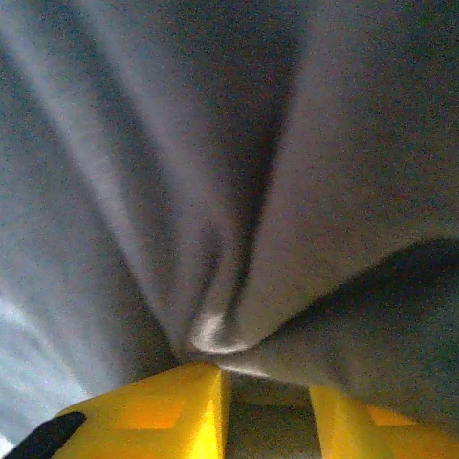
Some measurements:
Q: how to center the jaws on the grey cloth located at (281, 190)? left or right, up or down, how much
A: Right: 1 millimetre and up: 46 millimetres.
